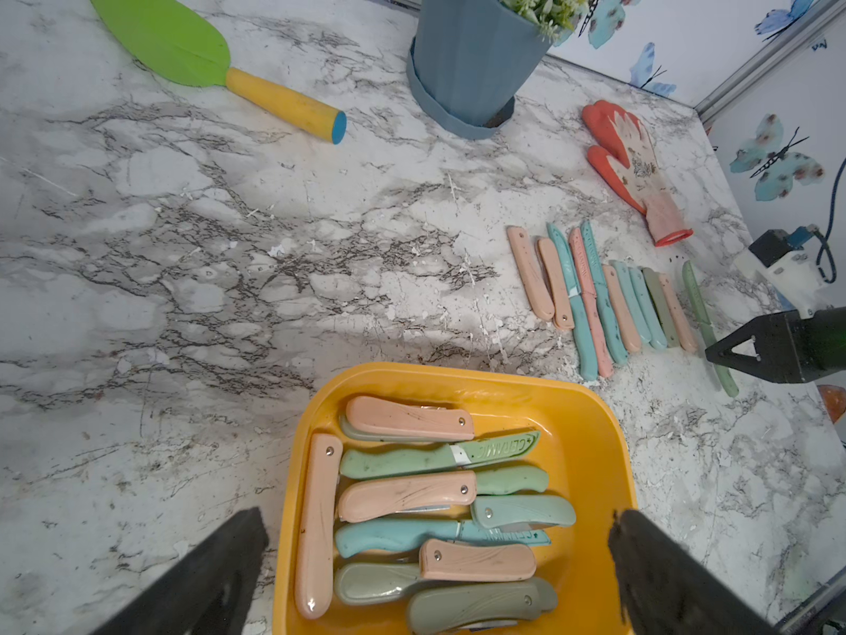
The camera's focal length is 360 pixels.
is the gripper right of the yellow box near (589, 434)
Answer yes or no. No
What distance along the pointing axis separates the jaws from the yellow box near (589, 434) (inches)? About 6.0 inches
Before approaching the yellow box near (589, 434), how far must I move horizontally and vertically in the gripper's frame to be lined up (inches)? 5.0 inches right, 4.5 inches down
